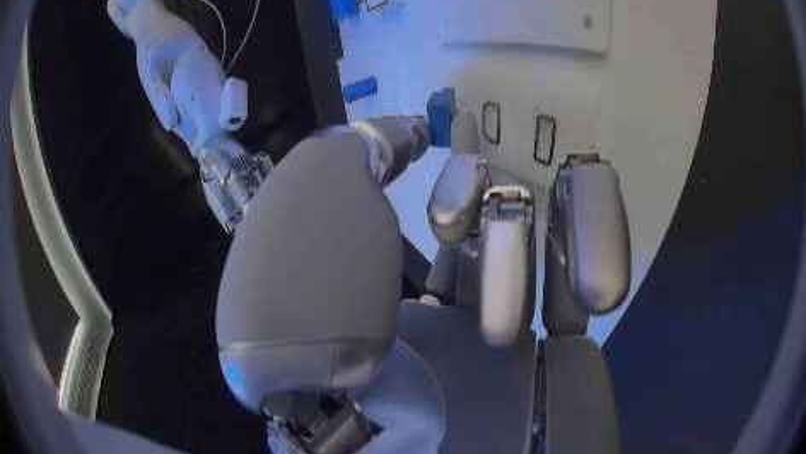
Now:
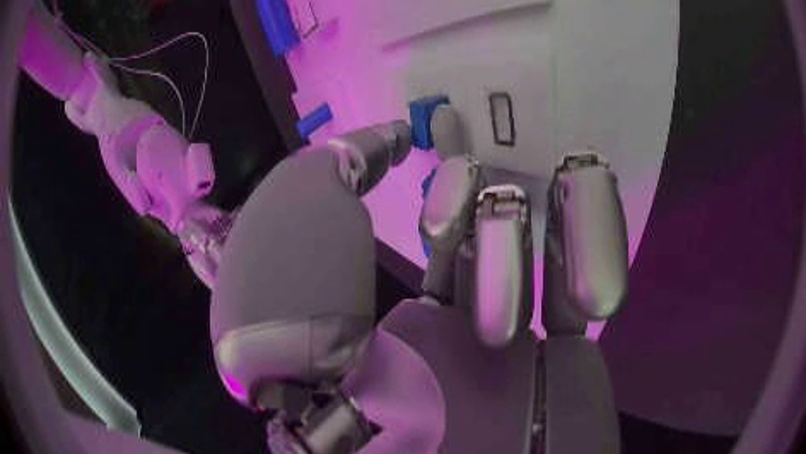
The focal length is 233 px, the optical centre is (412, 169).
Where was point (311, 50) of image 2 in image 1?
[370, 24]
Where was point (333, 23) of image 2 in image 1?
[401, 6]
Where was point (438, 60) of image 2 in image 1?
[497, 71]
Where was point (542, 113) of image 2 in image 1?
[579, 145]
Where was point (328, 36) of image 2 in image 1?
[392, 16]
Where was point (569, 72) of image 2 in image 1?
[609, 117]
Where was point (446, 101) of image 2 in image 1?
[498, 110]
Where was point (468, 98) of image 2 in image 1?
[517, 113]
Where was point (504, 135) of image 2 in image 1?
[543, 154]
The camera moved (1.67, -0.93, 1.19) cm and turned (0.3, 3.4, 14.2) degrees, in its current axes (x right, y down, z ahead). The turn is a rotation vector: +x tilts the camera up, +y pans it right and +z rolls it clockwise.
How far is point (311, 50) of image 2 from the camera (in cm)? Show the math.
Match in image 1: (370, 24)
Lens distortion: too large to triangulate
Estimated depth ≈ 22.1 cm
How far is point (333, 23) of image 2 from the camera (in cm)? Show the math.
Match in image 1: (401, 6)
Lens distortion: too large to triangulate
Estimated depth ≈ 17.1 cm
